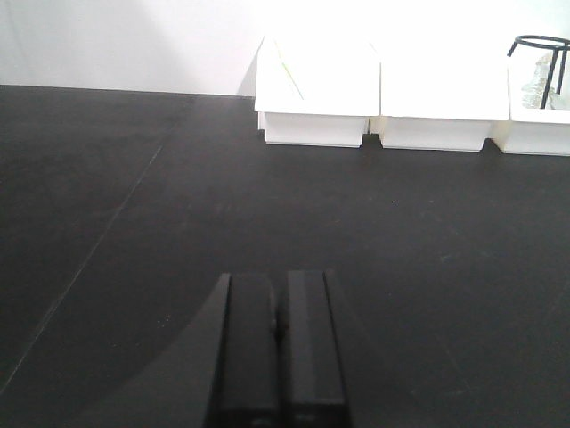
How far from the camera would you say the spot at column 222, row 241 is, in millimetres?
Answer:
403 mm
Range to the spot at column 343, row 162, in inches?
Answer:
21.7 in
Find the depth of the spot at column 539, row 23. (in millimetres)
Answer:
702 mm
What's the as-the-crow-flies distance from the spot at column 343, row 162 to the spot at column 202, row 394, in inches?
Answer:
19.7 in
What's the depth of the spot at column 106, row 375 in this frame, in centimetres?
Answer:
27.8 cm
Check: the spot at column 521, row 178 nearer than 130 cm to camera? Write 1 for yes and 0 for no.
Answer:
1
